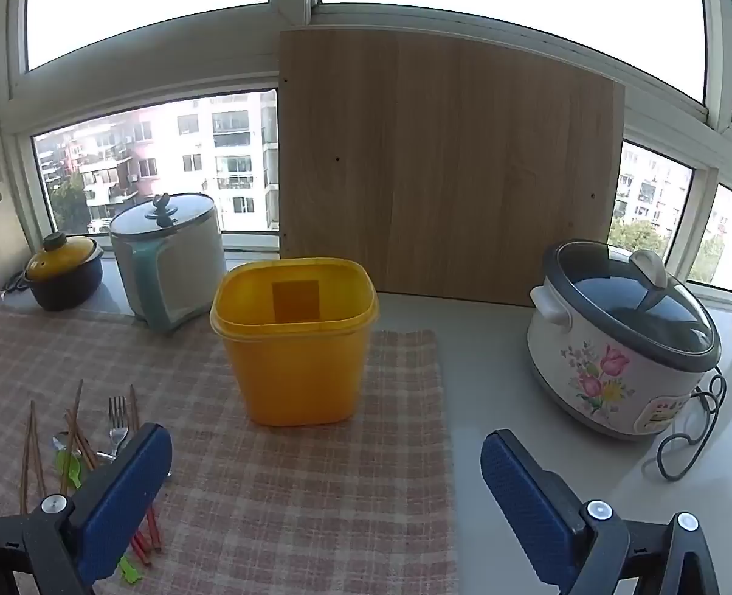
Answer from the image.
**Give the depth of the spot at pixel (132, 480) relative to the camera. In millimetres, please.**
72 mm

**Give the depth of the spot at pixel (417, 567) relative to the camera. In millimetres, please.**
248 mm

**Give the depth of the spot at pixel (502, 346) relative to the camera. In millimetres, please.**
510 mm

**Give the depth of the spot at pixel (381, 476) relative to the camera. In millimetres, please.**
328 mm

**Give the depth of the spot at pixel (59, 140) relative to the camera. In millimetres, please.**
580 mm

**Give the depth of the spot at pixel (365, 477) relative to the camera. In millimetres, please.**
325 mm

